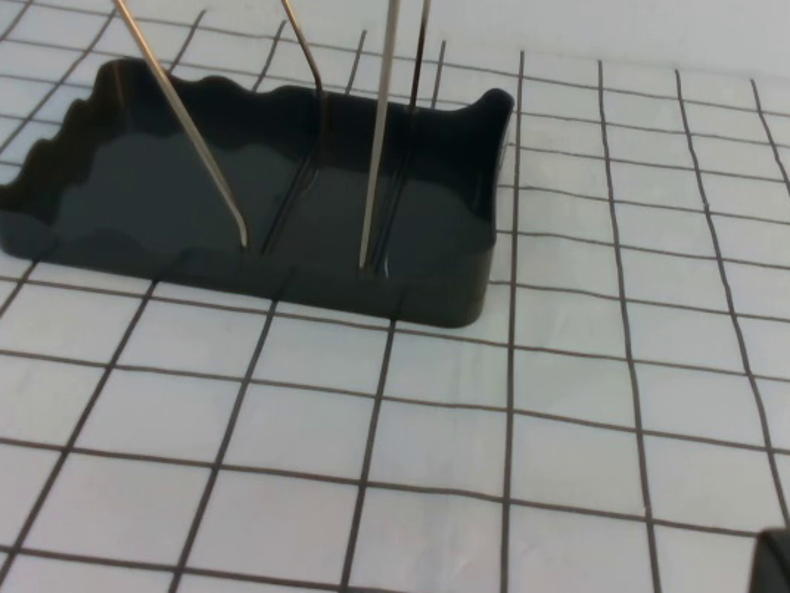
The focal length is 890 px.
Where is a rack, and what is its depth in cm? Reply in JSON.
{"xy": [434, 283], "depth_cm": 35.2}
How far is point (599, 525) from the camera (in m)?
0.305
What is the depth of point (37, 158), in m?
0.395
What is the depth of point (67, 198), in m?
0.400
